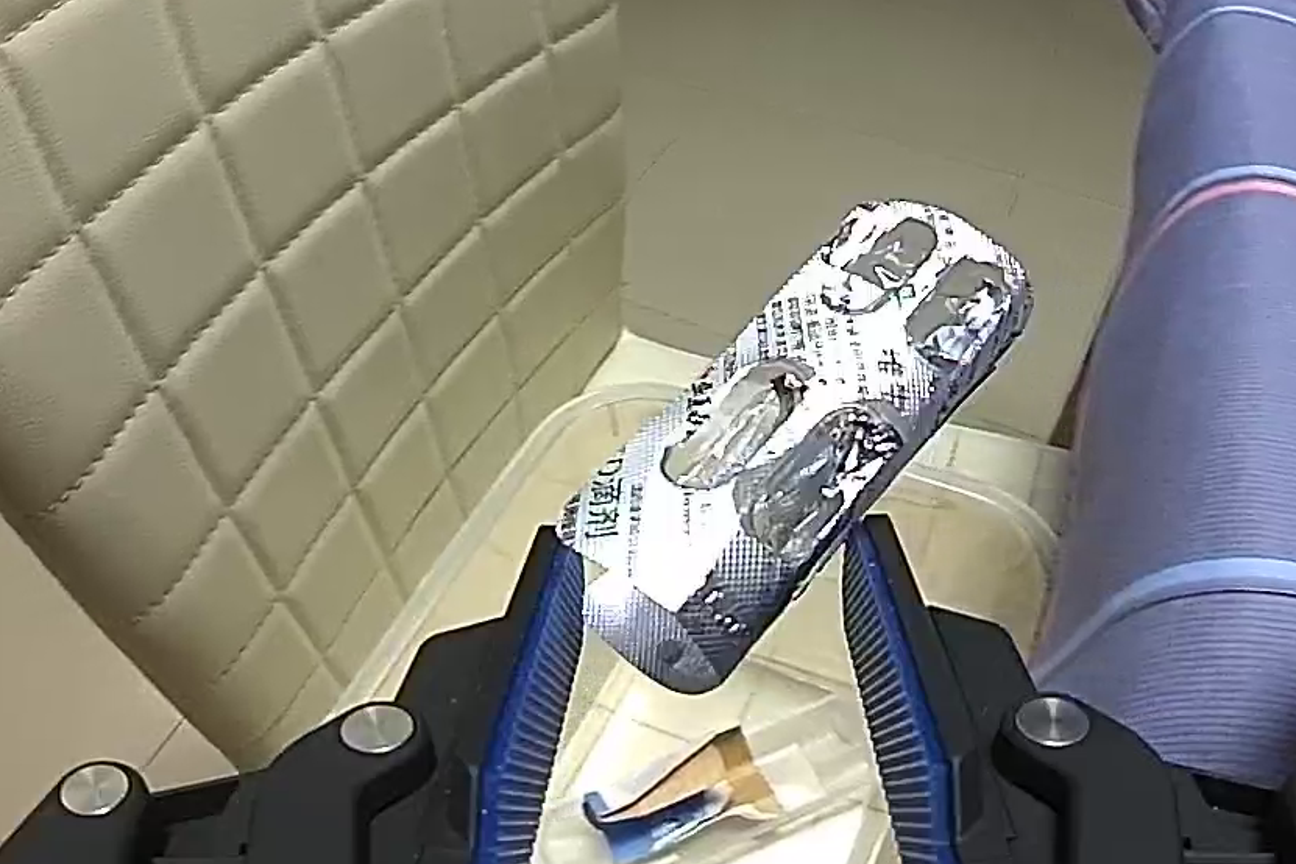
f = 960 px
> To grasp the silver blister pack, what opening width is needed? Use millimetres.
Just about 27 millimetres.
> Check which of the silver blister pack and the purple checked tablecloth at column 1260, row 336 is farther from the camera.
The purple checked tablecloth is deeper.
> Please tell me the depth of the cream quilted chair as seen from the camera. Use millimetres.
It's 255 millimetres away.
